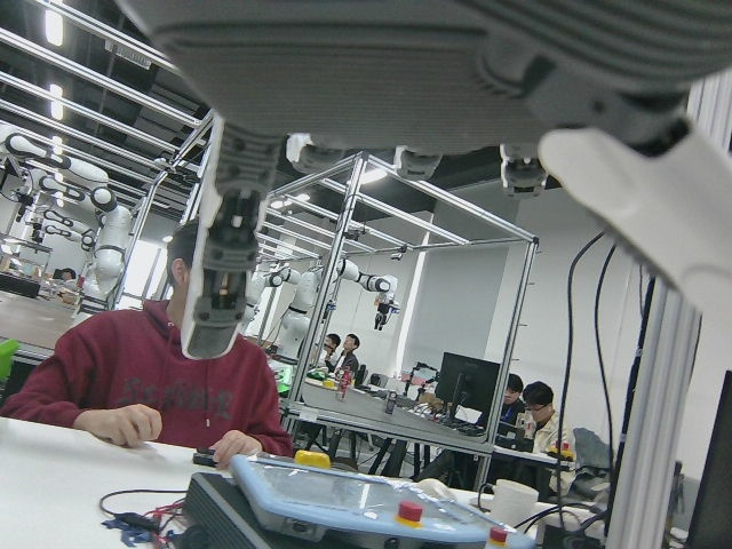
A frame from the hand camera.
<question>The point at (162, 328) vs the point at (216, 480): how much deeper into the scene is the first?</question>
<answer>I'd say 63.9 cm.</answer>
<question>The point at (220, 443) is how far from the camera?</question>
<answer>103.3 cm, roughly.</answer>
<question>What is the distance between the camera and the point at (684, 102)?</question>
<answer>I'd say 7.5 cm.</answer>
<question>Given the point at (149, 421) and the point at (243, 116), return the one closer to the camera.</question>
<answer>The point at (243, 116), I think.</answer>
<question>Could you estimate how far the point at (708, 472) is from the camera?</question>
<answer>Roughly 88.8 cm from the viewpoint.</answer>
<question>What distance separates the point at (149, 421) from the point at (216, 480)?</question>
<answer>I get 34.8 cm.</answer>
